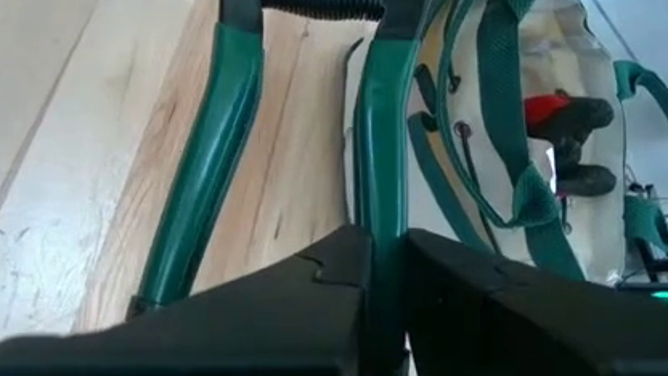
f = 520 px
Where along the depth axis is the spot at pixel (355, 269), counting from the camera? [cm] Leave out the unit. 7.0
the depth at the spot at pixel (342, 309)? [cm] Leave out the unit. 5.2
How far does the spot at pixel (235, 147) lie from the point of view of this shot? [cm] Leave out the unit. 10.5
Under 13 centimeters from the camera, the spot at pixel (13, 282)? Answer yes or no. No.
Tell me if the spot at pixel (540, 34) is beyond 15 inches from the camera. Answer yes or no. No.
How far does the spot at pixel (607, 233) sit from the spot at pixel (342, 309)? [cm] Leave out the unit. 31.1
